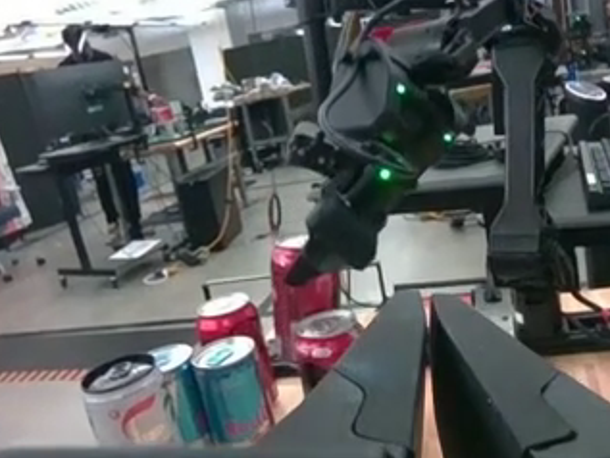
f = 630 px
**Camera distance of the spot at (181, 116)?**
Maybe 5.349 m.

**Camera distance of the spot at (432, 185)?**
Maybe 1.142 m.

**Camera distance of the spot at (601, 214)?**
Maybe 0.975 m.

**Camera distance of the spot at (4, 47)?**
Maybe 5.485 m.

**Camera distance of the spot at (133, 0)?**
Maybe 5.496 m.

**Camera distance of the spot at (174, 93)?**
Maybe 5.621 m.

